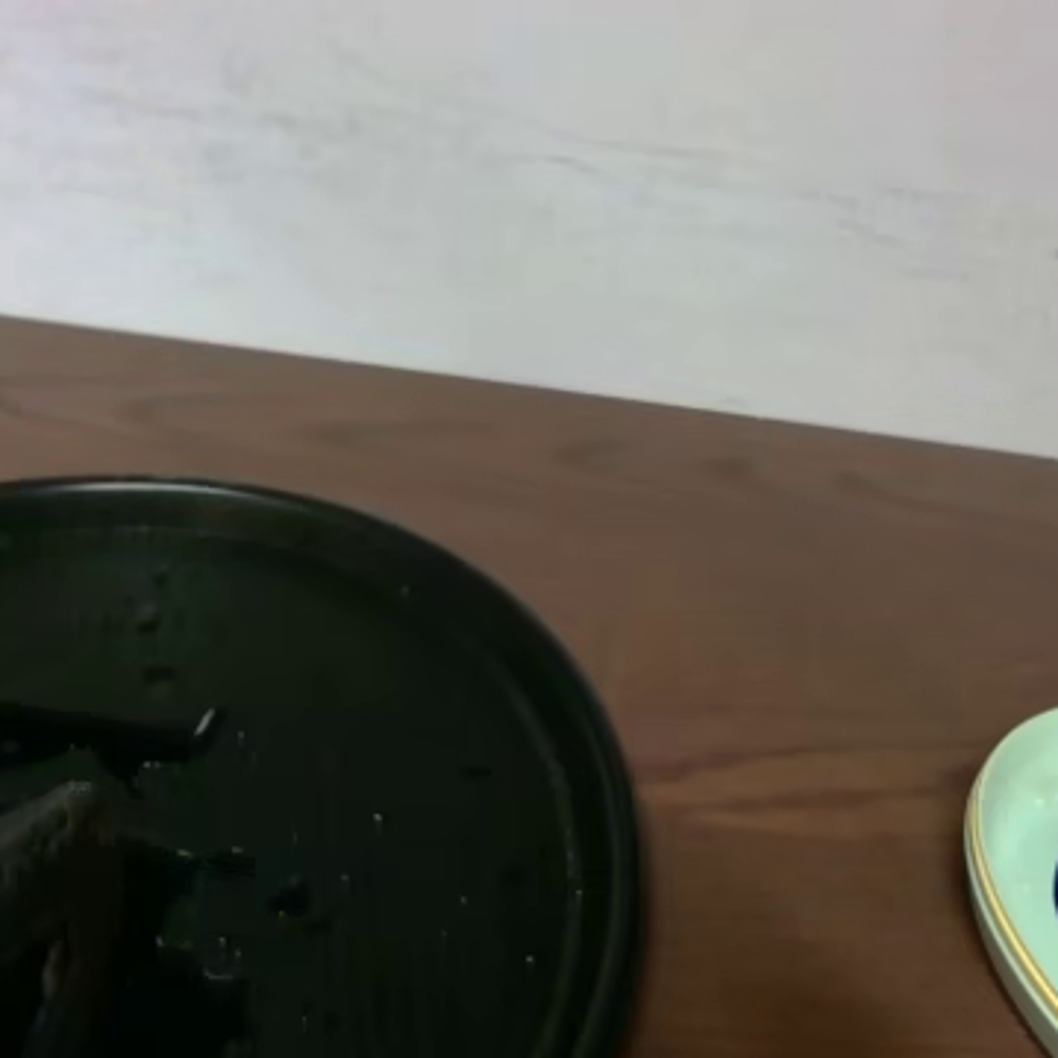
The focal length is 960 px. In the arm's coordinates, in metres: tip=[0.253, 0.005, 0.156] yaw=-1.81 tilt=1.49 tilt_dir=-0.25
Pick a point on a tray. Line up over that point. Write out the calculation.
Tray: at (230, 736)
Spot straight below the gripper: below the picture
Error right in the picture ≈ -0.104 m
Error up in the picture ≈ 0.176 m
Picture right, in the arm's axes = (cos(yaw), sin(yaw)) = (cos(-1.81), sin(-1.81)) = (-0.237, -0.972)
Picture up, in the arm's axes = (-sin(yaw), cos(yaw)) = (0.972, -0.237)
Move = error right × picture right + error up × picture up = -0.104 × (-0.237, -0.972) + 0.176 × (0.972, -0.237) = (0.196, 0.059) m
Goal = tip + move = (0.253, 0.005) + (0.196, 0.059) = (0.449, 0.064) m
Distance to move = √(0.196² + 0.059²) = 0.205 m
Lined up before moving (within 0.02 m)? 0.205 ≥ 0.02, so no
